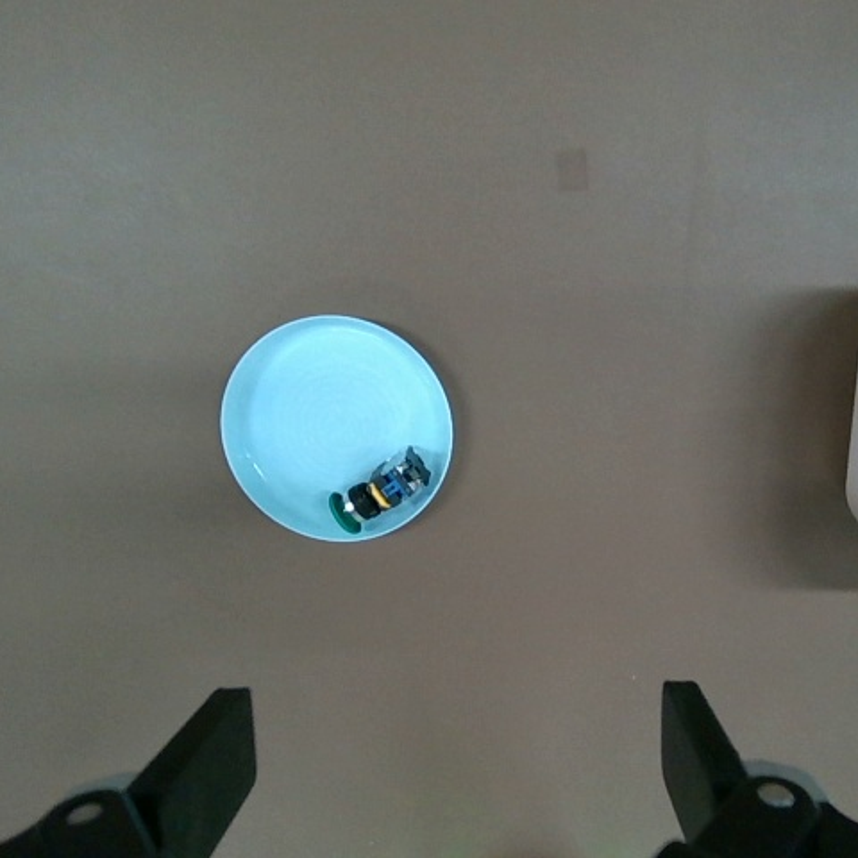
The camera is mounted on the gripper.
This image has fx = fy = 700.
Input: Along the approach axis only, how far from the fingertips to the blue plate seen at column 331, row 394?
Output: ~401 millimetres
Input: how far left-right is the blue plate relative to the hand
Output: 131 millimetres left
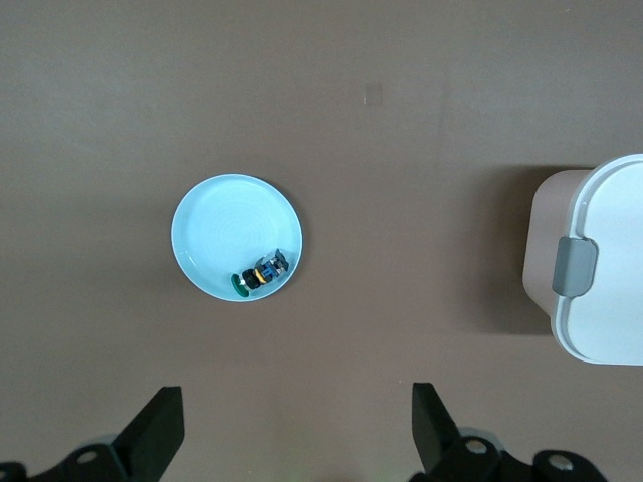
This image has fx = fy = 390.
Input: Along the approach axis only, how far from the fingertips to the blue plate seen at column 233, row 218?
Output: ~397 millimetres
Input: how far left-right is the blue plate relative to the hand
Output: 120 millimetres left
